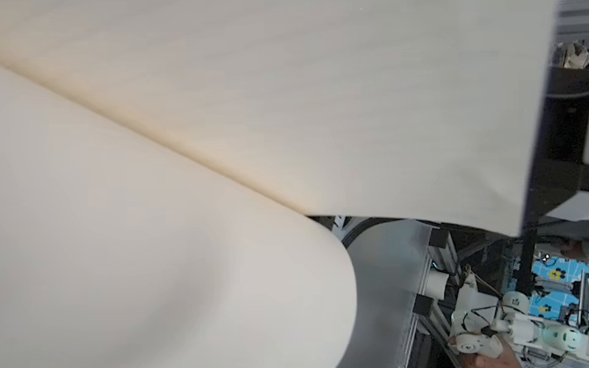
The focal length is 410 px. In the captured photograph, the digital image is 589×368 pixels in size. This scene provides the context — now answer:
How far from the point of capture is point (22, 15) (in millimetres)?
57

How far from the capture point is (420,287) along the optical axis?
0.756m

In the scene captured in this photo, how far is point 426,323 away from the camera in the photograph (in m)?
0.815

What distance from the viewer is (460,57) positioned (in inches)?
2.53

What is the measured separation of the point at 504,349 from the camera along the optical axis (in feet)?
2.955

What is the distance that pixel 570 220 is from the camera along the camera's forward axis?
0.263 metres

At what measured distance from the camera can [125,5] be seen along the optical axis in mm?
55

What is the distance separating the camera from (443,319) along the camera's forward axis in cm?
85.6
